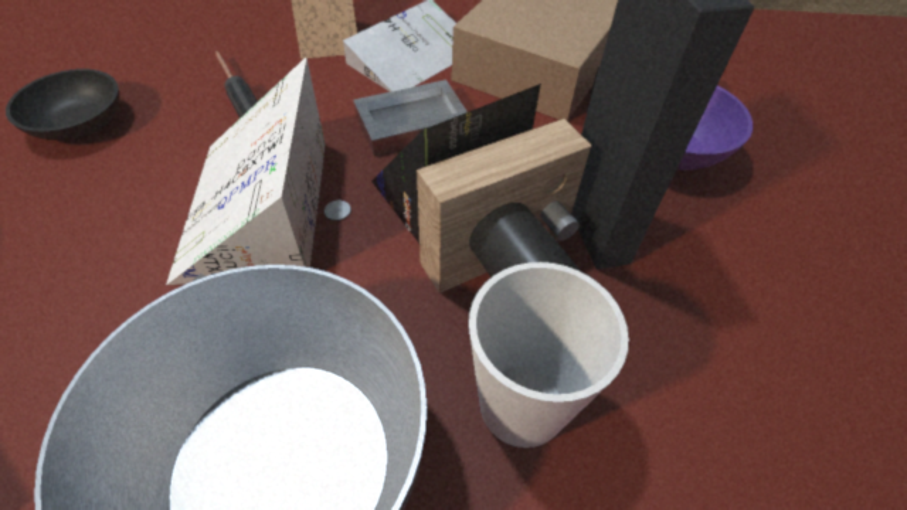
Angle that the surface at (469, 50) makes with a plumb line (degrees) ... 0°
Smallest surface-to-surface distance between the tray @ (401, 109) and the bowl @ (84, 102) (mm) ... 186 mm
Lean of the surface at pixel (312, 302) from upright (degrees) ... 10°
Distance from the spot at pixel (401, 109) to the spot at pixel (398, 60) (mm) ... 71 mm
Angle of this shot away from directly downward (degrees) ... 38°
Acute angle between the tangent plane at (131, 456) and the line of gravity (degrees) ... 22°
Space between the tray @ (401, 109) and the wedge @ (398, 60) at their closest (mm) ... 14 mm
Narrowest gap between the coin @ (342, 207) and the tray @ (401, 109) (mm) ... 54 mm
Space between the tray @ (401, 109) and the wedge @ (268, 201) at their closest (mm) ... 33 mm
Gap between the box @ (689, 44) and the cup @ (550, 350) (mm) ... 76 mm
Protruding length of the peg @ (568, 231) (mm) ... 19 mm
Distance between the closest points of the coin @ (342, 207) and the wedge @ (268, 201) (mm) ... 6 mm
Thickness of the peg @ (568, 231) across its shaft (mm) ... 16 mm
